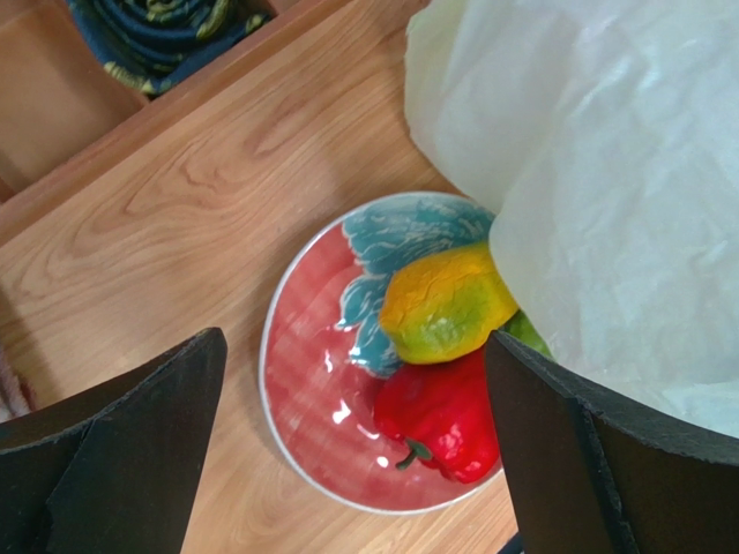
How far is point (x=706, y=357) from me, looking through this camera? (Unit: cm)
I'd estimate 21.6 cm.
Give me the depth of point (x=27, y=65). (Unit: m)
0.261 m.
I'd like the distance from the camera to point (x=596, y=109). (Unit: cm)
Roughly 22.1 cm.
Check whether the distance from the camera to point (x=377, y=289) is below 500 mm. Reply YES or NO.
YES
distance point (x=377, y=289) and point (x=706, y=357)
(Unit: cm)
About 18.5 cm apart.
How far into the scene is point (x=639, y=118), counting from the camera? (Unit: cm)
Approximately 21.4 cm.
